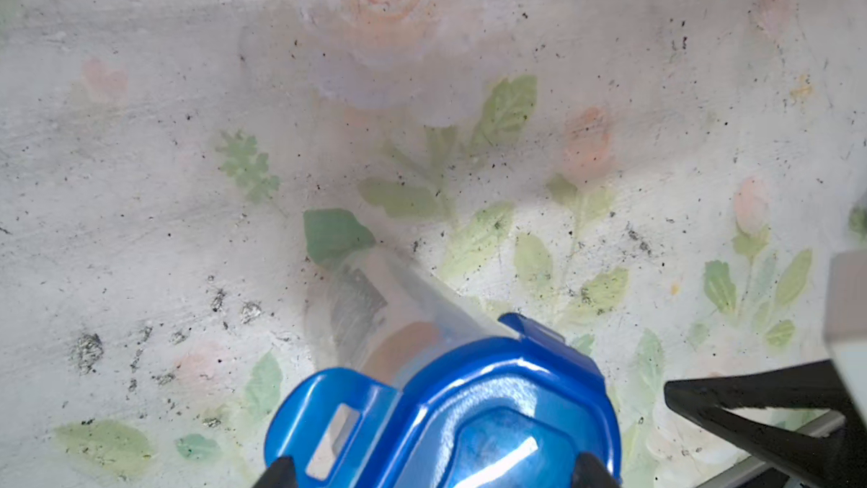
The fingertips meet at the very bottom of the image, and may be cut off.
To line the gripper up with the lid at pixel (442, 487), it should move 1mm right and 35mm down.
